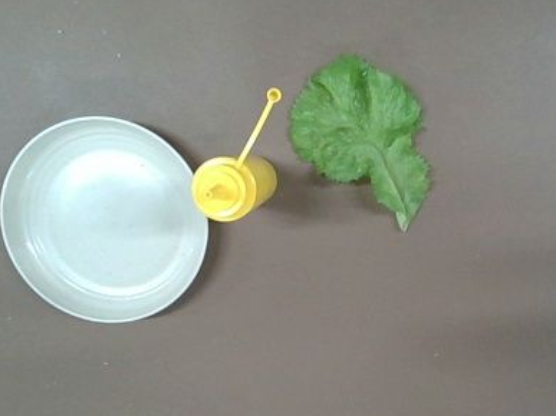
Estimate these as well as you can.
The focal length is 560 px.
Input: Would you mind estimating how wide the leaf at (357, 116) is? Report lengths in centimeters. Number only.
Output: 14.0
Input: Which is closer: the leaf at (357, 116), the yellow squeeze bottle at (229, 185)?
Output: yellow squeeze bottle
